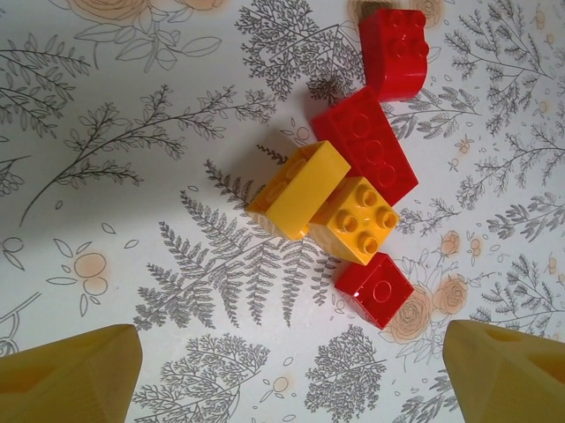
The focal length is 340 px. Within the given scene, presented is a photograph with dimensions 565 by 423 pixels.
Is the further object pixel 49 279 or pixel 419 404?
pixel 419 404

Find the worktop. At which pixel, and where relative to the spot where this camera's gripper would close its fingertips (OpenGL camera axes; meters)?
(132, 132), offset (-0.073, 0.071, -0.065)

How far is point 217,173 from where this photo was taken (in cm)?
17.6

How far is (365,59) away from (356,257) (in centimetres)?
12.0

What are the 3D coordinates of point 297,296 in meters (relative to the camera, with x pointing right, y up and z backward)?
(0.007, -0.049, -0.198)

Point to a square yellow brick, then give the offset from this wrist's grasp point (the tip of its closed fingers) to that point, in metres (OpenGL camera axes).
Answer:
(357, 220), offset (0.031, 0.030, -0.066)

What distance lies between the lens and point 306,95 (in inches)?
7.59

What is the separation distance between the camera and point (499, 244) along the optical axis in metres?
0.27

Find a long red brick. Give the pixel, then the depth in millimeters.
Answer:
(365, 145), 185 millimeters

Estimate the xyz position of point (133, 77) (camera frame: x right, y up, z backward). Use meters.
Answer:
(-0.070, 0.062, -0.158)

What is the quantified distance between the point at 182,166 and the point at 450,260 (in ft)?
0.64

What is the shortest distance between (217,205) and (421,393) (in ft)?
0.65

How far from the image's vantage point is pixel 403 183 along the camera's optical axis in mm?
194

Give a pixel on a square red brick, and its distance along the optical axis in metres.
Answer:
(395, 54), 0.192 metres

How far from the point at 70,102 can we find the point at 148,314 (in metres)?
0.10

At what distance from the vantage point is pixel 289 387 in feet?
0.66

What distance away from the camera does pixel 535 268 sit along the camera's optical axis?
11.24 inches

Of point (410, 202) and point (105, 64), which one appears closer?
point (105, 64)

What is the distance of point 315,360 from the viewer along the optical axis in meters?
0.21

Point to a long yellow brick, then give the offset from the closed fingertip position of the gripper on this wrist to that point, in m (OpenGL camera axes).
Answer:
(298, 189), offset (0.004, 0.045, -0.065)

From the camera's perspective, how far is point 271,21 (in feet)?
0.60

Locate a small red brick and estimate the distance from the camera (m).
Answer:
[375, 289], 0.192 m

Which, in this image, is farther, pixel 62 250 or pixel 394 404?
pixel 394 404
